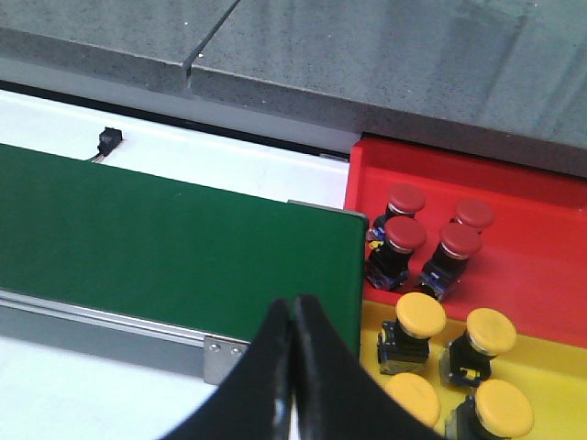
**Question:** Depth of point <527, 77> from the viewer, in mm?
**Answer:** 631

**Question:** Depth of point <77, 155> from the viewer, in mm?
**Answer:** 541

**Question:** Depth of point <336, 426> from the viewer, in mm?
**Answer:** 62

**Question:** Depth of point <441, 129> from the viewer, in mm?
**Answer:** 529

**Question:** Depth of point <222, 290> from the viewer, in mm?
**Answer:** 346

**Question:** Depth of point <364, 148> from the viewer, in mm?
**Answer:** 572

